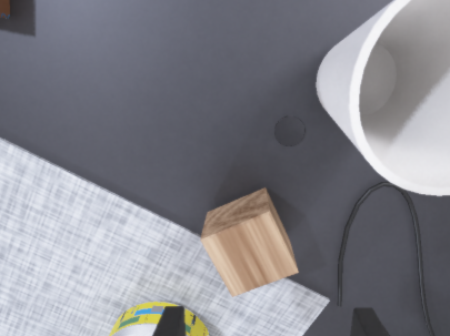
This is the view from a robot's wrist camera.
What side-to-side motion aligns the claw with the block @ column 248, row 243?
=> Approximately 0.008 meters left.
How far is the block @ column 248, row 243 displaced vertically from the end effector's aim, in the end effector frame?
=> Moving 0.009 meters up aligns it.
